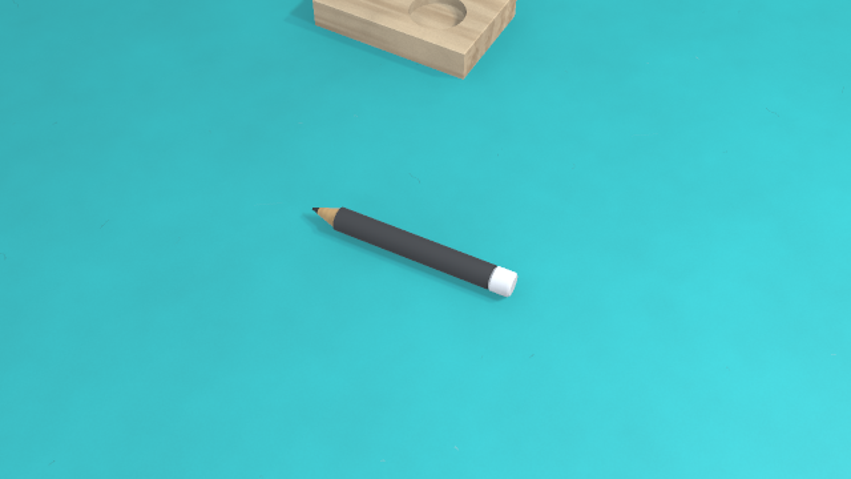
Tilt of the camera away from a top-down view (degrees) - 39°
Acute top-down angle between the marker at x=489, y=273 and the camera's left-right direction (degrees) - 26°
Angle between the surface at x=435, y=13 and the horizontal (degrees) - 0°
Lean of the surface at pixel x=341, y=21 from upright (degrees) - 0°
